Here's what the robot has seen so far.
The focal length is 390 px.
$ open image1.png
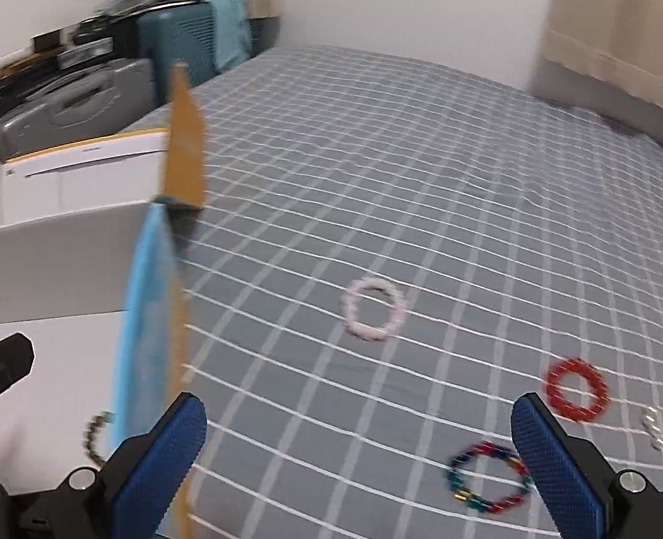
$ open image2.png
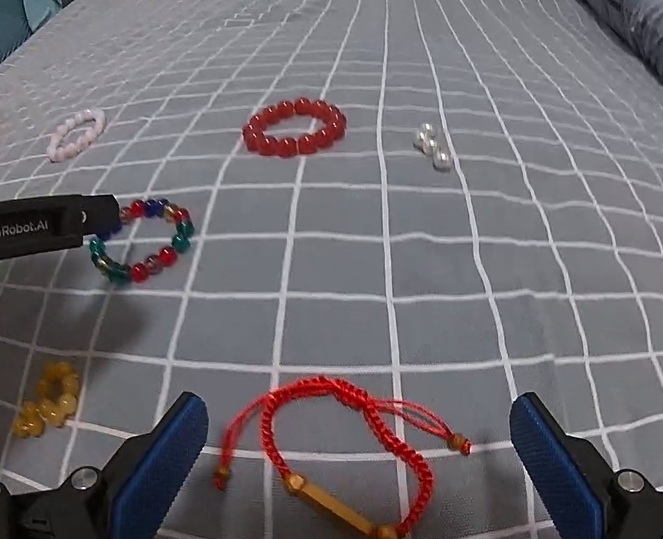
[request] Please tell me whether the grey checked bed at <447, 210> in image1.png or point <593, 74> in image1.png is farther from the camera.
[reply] point <593, 74> in image1.png
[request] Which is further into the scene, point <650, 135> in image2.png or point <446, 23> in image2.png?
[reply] point <446, 23> in image2.png
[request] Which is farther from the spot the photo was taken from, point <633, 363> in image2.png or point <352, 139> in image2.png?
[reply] point <352, 139> in image2.png
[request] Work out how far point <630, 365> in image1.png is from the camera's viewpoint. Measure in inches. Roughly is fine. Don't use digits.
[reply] thirteen inches
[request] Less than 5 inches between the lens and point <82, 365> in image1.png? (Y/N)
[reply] N
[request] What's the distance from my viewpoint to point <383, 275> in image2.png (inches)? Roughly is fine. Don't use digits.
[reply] seven inches
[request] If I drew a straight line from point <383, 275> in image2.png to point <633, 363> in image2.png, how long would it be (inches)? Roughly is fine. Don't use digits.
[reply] six inches
